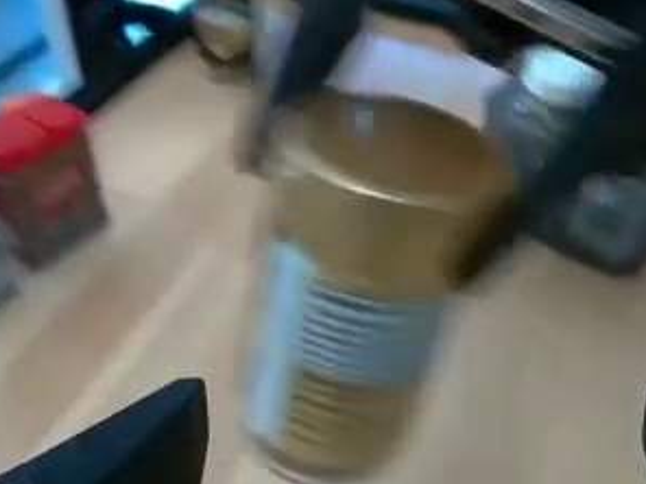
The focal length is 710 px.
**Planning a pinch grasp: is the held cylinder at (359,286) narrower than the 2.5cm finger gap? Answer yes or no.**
no

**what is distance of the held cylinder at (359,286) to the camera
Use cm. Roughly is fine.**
17

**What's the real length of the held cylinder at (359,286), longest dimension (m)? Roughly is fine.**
0.11

